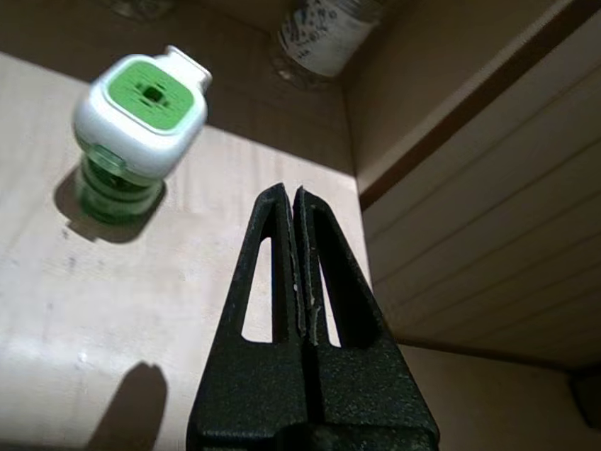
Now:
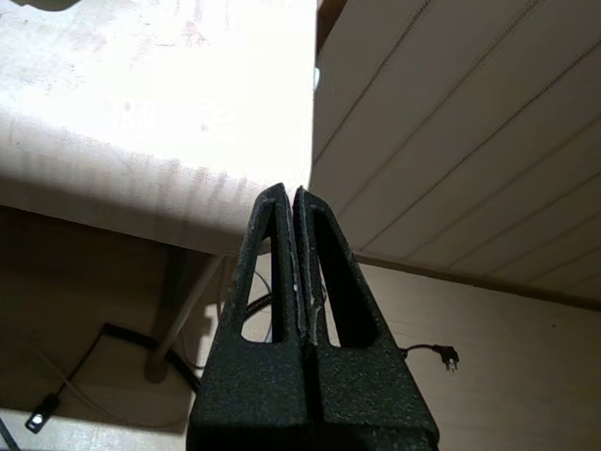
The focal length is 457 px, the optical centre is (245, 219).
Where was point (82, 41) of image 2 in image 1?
[160, 280]
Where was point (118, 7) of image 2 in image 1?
[186, 225]
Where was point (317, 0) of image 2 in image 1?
[357, 183]
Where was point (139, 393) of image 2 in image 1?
out of view
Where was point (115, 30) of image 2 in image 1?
[188, 259]
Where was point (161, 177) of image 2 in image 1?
hidden
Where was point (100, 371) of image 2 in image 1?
out of view
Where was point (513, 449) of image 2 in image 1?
out of view
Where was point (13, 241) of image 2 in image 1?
out of view
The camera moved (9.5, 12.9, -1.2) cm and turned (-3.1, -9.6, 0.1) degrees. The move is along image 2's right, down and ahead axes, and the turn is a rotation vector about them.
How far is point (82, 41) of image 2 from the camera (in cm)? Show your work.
Match in image 1: (160, 280)
Lens distortion: small
Without the rotation = (160, 280) rotated by (3.1, 9.6, -0.1) degrees = (238, 254)
Parallax in y = 254 − 41 = 213 px
Pixels from centre = 254 − 219 = 35 px
Depth = (focal length × move down − pixels from centre × move ahead) / parallax = (457 × 12.9 − 35 × (-1.2)) / 213 = (5895.3 − (-42)) / 213 = 5937.3 / 213 = 27.9 cm
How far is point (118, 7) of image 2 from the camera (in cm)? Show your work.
Match in image 1: (186, 225)
Lens distortion: small
Without the rotation = (186, 225) rotated by (3.1, 9.6, -0.1) degrees = (263, 200)
Parallax in y = 200 − 7 = 193 px
Pixels from centre = 200 − 219 = -19 px
Depth = (focal length × move down − pixels from centre × move ahead) / parallax = (457 × 12.9 − (-19) × (-1.2)) / 193 = (5895.3 − 22.8) / 193 = 5872.5 / 193 = 30.4 cm
